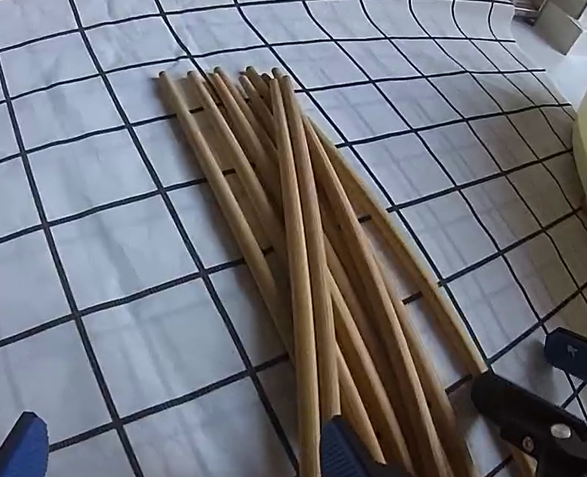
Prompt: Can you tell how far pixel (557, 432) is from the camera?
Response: 12.3 cm

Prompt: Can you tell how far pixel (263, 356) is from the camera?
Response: 15.6 cm

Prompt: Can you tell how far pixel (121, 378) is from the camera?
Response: 13.7 cm

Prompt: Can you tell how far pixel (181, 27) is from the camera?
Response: 24.0 cm

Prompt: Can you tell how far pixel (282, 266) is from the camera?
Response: 17.4 cm

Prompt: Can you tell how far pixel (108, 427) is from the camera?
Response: 12.7 cm

